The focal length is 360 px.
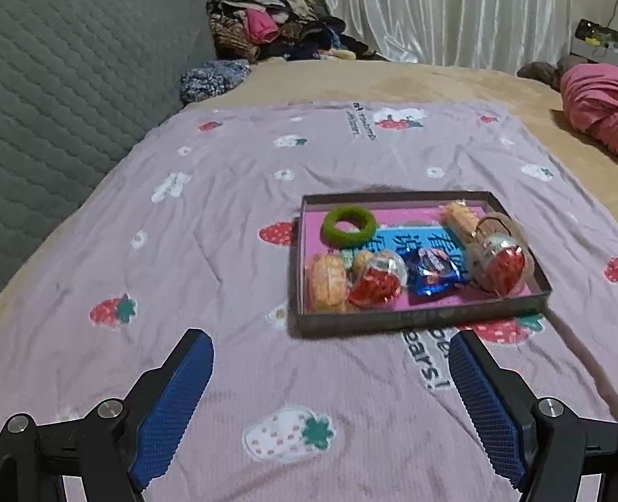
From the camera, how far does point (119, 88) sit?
0.809 metres

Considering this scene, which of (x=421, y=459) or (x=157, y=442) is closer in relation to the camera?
(x=157, y=442)

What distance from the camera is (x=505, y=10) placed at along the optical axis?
2.054m

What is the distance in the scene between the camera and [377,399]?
1.035 feet

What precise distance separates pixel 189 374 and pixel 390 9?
2.693 metres

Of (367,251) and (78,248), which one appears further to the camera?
(78,248)

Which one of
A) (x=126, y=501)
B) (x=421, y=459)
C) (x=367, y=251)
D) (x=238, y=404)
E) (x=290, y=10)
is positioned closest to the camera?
(x=126, y=501)

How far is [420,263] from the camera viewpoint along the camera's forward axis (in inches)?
16.31

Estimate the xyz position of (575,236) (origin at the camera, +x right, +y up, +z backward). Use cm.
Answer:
(42.8, 2.0, -46.6)

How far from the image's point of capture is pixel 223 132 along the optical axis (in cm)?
80.3

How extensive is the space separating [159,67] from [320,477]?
1.211 m

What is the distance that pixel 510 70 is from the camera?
2.376 metres

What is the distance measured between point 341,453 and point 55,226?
0.649 meters

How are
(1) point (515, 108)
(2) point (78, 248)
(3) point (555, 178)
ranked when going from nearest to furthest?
(2) point (78, 248), (3) point (555, 178), (1) point (515, 108)

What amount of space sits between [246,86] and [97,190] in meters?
0.785

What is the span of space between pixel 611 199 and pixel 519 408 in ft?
2.513

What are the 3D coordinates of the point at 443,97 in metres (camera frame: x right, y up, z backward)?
(0.438, 0.505, -1.046)

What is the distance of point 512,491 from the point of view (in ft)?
0.700

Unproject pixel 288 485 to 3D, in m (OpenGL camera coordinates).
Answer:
(-0.020, -0.194, -0.252)

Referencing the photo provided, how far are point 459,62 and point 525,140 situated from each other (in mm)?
2093

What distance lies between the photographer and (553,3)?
6.403 feet

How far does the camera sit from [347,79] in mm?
1231

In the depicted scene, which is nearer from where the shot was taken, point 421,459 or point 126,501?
point 126,501
